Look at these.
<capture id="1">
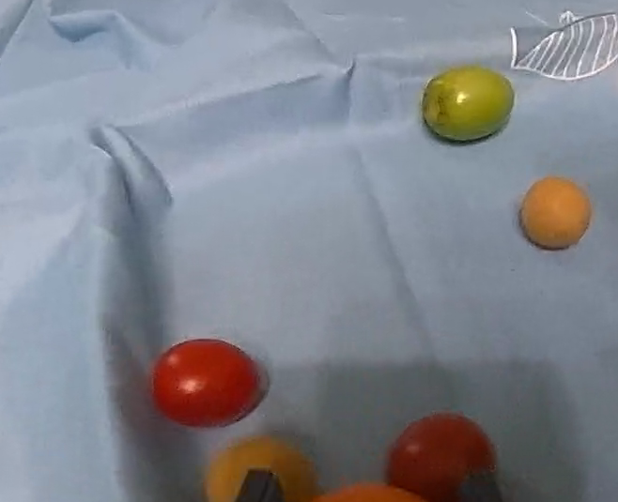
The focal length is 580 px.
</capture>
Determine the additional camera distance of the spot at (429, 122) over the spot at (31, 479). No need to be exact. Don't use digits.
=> ninety-six millimetres
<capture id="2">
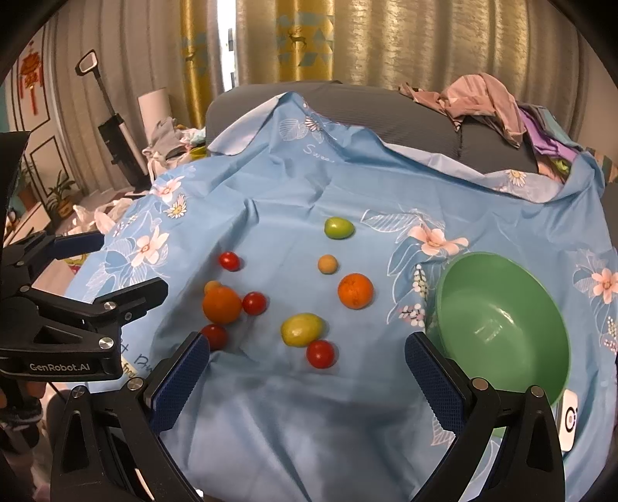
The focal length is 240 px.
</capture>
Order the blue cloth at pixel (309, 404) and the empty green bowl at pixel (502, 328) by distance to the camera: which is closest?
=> the blue cloth
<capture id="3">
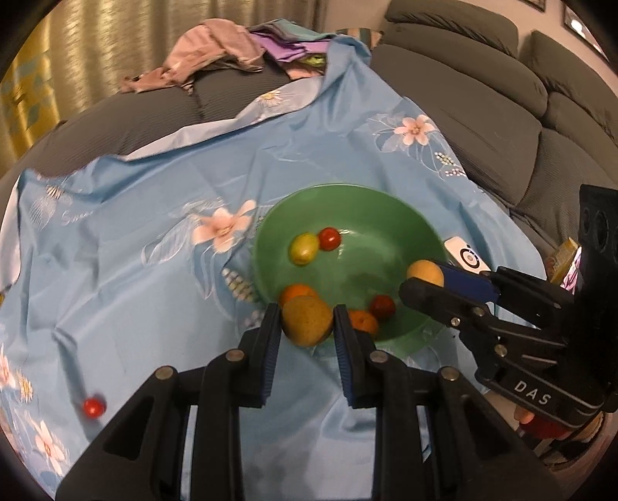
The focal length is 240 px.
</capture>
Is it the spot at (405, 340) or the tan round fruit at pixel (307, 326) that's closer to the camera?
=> the tan round fruit at pixel (307, 326)
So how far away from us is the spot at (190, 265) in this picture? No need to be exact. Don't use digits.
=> two hundred eighty millimetres
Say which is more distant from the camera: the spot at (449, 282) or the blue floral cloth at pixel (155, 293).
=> the blue floral cloth at pixel (155, 293)
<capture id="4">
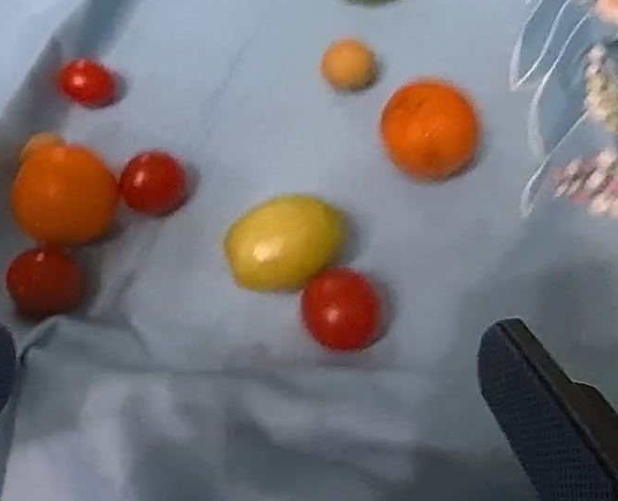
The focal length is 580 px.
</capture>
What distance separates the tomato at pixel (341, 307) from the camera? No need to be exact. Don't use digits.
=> one hundred ninety-four millimetres
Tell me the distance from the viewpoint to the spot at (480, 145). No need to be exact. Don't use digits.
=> two hundred fifty-two millimetres
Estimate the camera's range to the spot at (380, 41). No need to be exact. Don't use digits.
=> two hundred eighty-nine millimetres
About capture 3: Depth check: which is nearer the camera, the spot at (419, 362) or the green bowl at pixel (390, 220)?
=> the spot at (419, 362)
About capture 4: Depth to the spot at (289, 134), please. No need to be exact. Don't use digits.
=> two hundred sixty-three millimetres
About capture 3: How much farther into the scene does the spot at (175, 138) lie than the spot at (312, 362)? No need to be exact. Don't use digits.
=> two hundred twenty-eight millimetres
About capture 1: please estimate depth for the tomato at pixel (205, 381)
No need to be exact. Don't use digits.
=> one hundred fifty-two millimetres
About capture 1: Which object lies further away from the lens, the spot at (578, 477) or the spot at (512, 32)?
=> the spot at (512, 32)
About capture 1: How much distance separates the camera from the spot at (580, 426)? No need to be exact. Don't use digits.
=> one hundred forty-six millimetres
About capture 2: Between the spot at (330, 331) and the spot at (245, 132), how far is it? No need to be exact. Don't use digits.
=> five hundred ninety-seven millimetres
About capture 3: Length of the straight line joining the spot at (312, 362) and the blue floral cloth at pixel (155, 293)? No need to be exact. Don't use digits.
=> two hundred sixteen millimetres
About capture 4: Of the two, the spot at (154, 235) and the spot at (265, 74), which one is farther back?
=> the spot at (265, 74)
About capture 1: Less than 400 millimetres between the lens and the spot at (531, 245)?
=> yes
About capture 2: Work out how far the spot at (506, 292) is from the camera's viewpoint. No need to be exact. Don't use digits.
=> two hundred forty-five millimetres
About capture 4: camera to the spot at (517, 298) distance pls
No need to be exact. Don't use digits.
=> two hundred seven millimetres
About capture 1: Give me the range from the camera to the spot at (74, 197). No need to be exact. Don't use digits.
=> two hundred four millimetres
